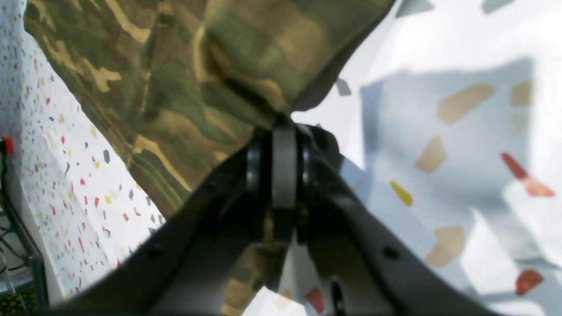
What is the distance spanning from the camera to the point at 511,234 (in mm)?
86

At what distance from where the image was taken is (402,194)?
0.105 m

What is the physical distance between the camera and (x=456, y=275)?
9.7 cm

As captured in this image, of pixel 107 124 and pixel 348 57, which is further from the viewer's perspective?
pixel 107 124

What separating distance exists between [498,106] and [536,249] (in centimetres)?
4.4

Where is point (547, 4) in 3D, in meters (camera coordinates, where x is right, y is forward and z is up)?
(0.072, 0.076, 0.042)

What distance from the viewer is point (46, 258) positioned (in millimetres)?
463

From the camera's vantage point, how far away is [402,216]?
105 mm

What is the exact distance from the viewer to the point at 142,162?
20.6cm

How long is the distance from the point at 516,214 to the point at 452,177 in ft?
0.066

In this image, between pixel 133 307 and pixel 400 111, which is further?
pixel 400 111

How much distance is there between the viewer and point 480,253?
9.2 cm

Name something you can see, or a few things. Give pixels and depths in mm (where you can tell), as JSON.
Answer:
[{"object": "shirt", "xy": [191, 58]}, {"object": "speckled table cover", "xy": [460, 132], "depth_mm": 91}]

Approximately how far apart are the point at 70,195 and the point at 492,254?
0.395m

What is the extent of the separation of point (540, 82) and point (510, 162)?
0.077 feet

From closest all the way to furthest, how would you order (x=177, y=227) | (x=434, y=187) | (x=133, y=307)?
(x=133, y=307)
(x=177, y=227)
(x=434, y=187)

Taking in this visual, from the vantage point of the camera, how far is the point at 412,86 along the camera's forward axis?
9.8cm

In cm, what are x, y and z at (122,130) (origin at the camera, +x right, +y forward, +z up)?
(-12.4, 22.0, 2.2)
